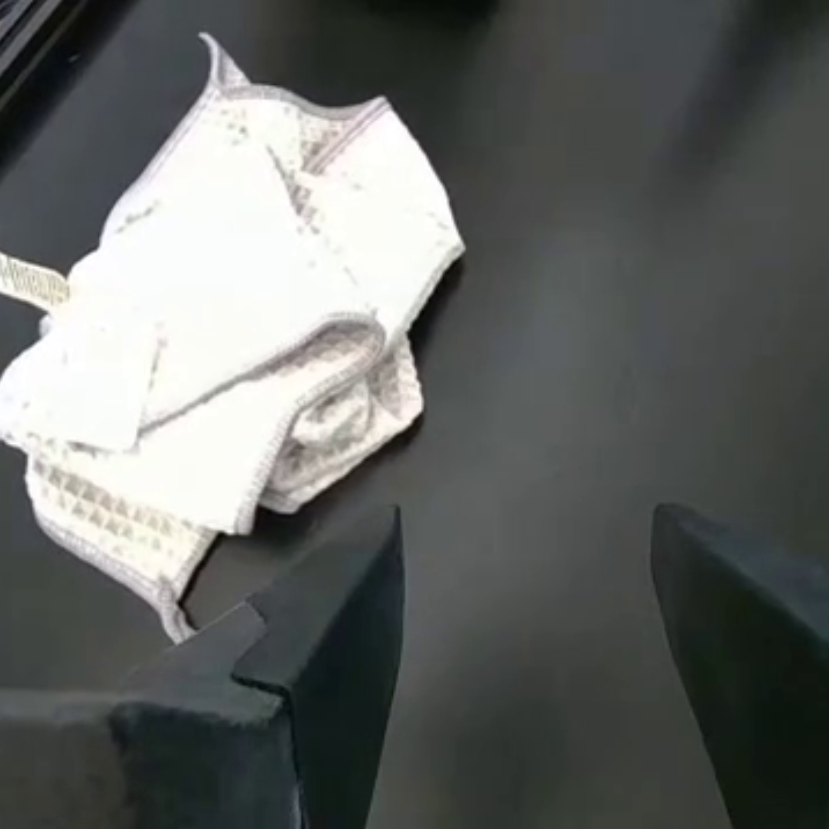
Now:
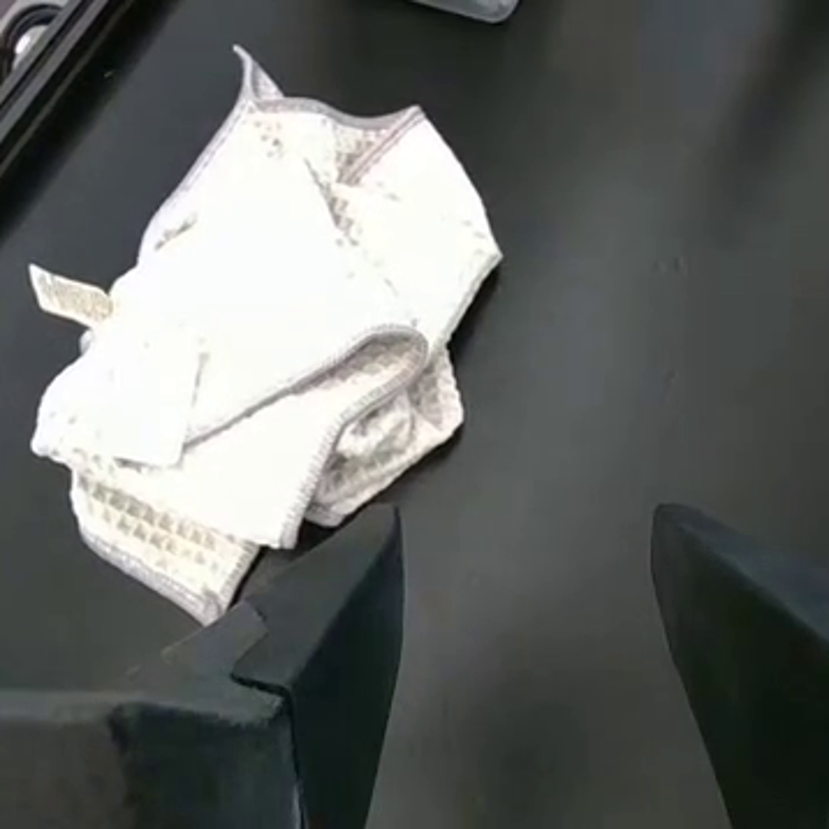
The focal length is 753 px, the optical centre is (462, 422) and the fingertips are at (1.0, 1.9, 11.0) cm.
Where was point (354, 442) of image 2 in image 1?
[310, 429]
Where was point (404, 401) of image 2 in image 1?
[362, 389]
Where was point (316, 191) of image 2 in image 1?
[278, 178]
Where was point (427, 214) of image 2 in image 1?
[390, 204]
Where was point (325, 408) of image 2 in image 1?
[281, 394]
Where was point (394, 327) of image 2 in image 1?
[353, 315]
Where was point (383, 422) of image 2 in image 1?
[340, 409]
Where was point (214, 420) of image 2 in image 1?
[170, 405]
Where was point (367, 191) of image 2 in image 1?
[331, 180]
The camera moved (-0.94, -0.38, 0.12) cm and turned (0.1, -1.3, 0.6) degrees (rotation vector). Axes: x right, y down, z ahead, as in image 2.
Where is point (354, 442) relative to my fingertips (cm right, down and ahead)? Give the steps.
Match in image 1: (310, 429)
Lens distortion: small
Corrected for the turn = (310, 429) rotated by (-0.1, 1.3, -0.6) degrees = (328, 432)
Disparity in x = 328 - 354 = -26 px
Pixels from centre = 328 - 462 = -134 px
Depth = (focal length * move right - pixels from centre * move ahead) / disparity = (753 * (-0.94) - (-134) * 0.12) / (-26) = (-707.82 - (-16.08)) / (-26) = -691.74 / (-26) = 26.6 cm
Right of the camera = (x - centre x) * depth / focal length = (354 - 462) * 26.6 / 753 = -3.8 cm
Down from the camera = (y - centre y) * depth / focal length = (442 - 422) * 26.6 / 753 = 0.7 cm
From the fingertips = (right, down, depth) - fingertips = (-3.8, 0.7, 26.6) - (1.0, 1.9, 11.0) = (-4.8, -1.2, 15.6) cm
Would the fingertips close on that exact spot? no
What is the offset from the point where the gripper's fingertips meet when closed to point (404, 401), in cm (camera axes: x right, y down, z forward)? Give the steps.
Match in image 1: (362, 389)
Lens distortion: small
Corrected for the turn = (362, 389) rotated by (-0.1, 1.3, -0.6) degrees = (379, 391)
Disparity in x = 379 - 404 = -25 px
Pixels from centre = 379 - 462 = -83 px
Depth = (focal length * move right - pixels from centre * move ahead) / disparity = (753 * (-0.94) - (-83) * 0.12) / (-25) = (-707.82 - (-9.96)) / (-25) = -697.86 / (-25) = 27.9 cm
Right of the camera = (x - centre x) * depth / focal length = (404 - 462) * 27.9 / 753 = -2.1 cm
Down from the camera = (y - centre y) * depth / focal length = (401 - 422) * 27.9 / 753 = -0.8 cm
From the fingertips = (right, down, depth) - fingertips = (-2.1, -0.8, 27.9) - (1.0, 1.9, 11.0) = (-3.1, -2.7, 16.9) cm
Would the fingertips close on that exact spot? no
